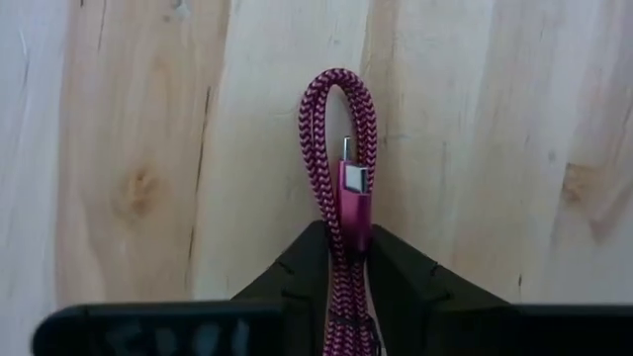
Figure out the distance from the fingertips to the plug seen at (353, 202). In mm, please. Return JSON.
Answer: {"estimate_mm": 23}
